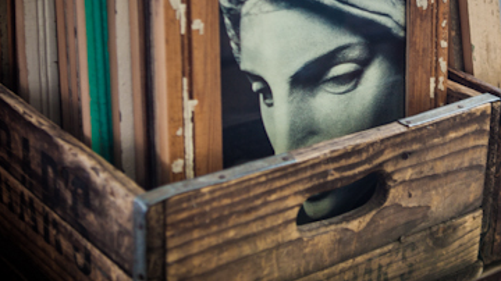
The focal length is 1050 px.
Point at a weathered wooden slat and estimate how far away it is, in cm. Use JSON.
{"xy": [270, 202], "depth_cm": 88.9}
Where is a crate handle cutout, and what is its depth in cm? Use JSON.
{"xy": [343, 202], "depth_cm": 100.1}
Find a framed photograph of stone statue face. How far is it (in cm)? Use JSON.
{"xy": [292, 18], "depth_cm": 94.4}
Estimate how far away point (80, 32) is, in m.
0.917
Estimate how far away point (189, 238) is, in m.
0.849
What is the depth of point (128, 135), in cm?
91.6
